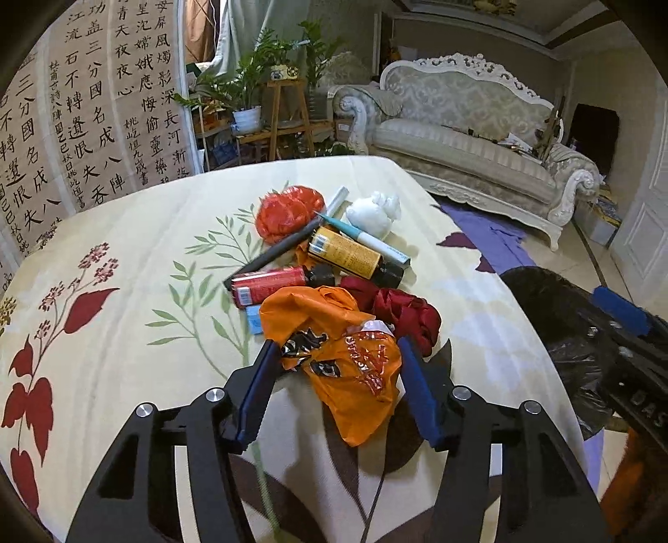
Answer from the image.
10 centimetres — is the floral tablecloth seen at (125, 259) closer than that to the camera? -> no
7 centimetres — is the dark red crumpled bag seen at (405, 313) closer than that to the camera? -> no
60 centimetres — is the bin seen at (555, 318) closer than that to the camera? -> yes
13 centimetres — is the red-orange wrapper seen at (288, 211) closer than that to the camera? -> no
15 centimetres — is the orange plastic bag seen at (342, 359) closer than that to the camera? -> yes
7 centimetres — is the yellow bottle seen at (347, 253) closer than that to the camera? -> no
